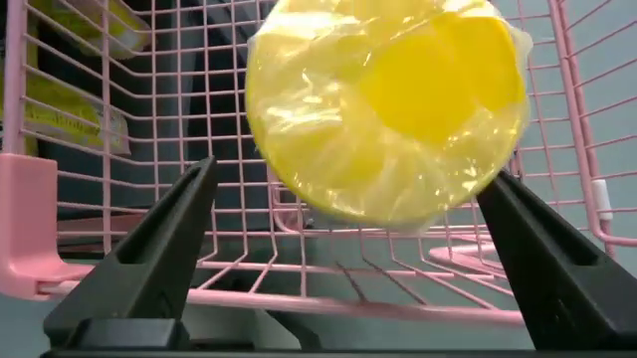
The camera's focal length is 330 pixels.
From this vantage point, how far off is the spot at (x=151, y=247)? Reply in plain English.
Close to 8.1 centimeters.
Less than 10 centimeters between the lens and the spot at (x=31, y=265)? (Y/N)
N
Range to the spot at (x=66, y=161)? Reply in plain English.
Close to 39.4 centimeters.
Which is further off, the spot at (x=185, y=225) or the spot at (x=139, y=129)? Reply in plain English.
Farther: the spot at (x=139, y=129)
Need depth of the spot at (x=127, y=146) from the camera. Reply in plain English.
About 38.4 centimeters.
How far away does the spot at (x=178, y=253) sit from the point where this was shot? Reply in plain English.
Approximately 8.6 centimeters.
Estimate the distance that separates the spot at (x=66, y=161) and the spot at (x=185, y=225). Reply in plain English.
Roughly 40.6 centimeters in a straight line.
